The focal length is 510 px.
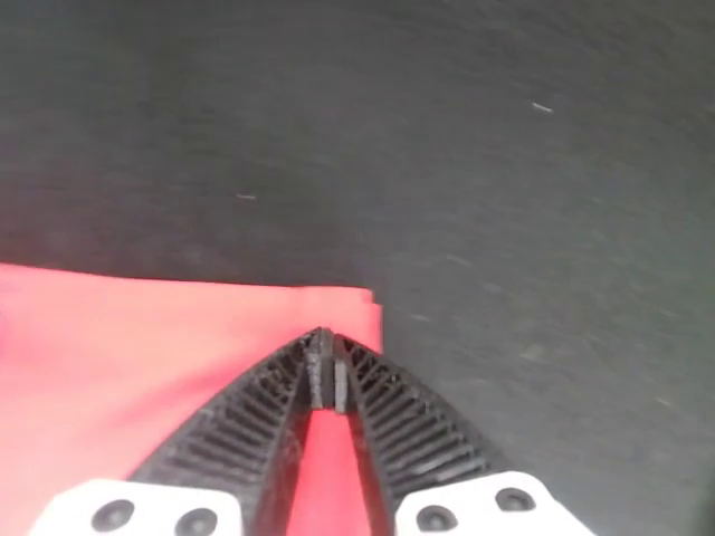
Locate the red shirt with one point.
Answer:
(145, 347)

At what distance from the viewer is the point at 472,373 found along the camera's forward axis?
14.4 centimetres

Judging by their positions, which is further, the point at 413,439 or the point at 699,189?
the point at 699,189

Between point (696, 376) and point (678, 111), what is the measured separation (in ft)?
0.25

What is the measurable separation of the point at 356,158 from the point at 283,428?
0.08m

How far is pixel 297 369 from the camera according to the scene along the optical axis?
0.360 ft

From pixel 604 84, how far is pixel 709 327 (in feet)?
0.25

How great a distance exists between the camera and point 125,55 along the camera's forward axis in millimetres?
150

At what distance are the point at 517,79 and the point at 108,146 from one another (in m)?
0.12

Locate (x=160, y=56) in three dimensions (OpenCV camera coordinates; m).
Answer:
(-0.057, -0.060, 0.151)

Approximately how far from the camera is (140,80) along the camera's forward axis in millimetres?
150

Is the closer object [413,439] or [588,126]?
[413,439]

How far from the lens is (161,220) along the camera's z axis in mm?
146

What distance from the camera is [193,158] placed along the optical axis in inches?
5.84

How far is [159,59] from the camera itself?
0.495ft

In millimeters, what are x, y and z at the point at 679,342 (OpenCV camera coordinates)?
(94, 23, 146)

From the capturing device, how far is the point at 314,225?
0.483 ft
